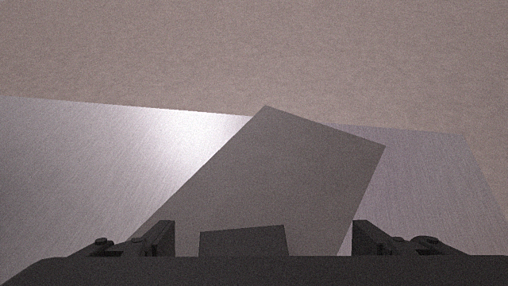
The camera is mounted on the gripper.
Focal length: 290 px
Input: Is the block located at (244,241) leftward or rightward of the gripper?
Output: Left.
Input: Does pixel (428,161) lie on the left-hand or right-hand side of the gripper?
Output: Right.
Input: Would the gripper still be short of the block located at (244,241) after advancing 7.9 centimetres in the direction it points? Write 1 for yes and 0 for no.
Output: 1
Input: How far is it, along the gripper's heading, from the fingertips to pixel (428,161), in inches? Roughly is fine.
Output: 11 inches.
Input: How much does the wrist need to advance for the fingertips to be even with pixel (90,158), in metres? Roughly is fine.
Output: 0.32 metres.
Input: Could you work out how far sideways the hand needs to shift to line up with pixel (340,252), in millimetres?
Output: Right by 102 millimetres.
